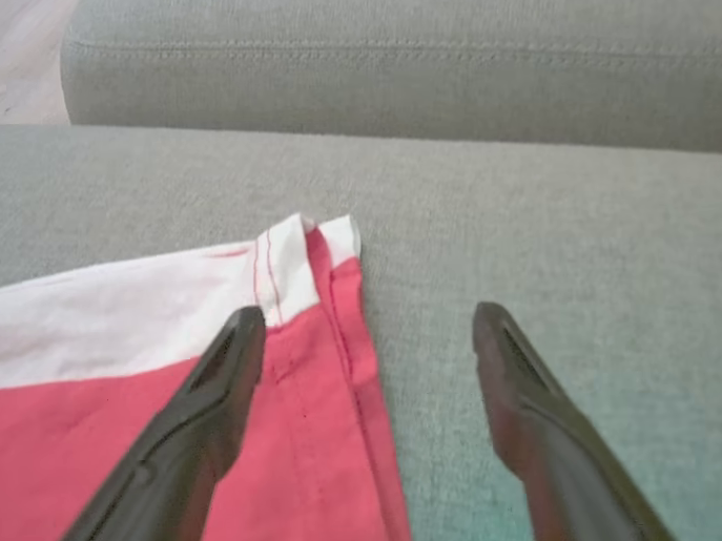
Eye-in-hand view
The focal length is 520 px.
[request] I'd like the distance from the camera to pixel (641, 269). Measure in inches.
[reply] 7.1 inches
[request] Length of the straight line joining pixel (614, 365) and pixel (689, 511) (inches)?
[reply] 1.6 inches
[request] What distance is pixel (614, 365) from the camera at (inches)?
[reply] 6.3 inches
